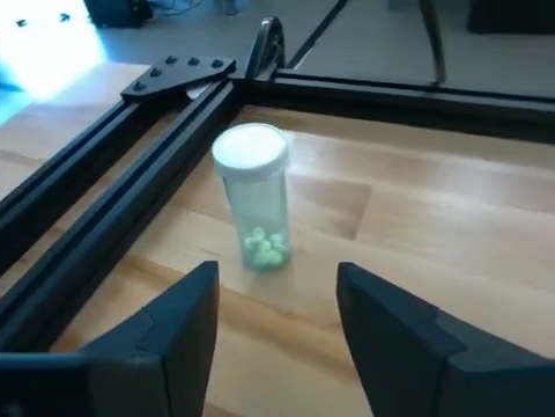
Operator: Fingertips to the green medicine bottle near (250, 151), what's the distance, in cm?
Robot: 5.2
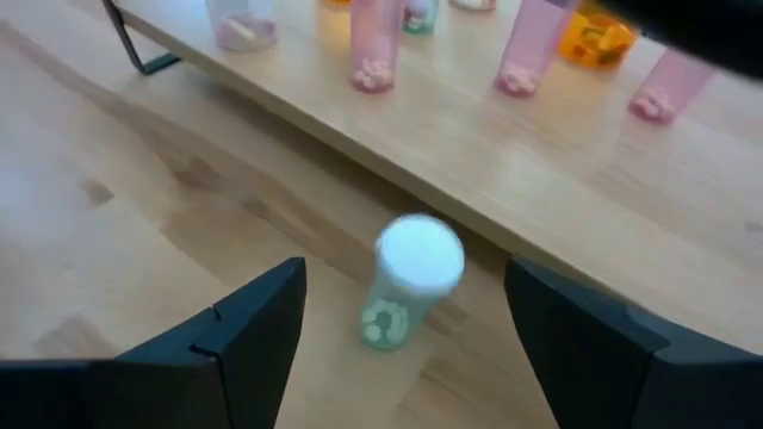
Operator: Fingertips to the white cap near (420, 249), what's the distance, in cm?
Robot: 1.4
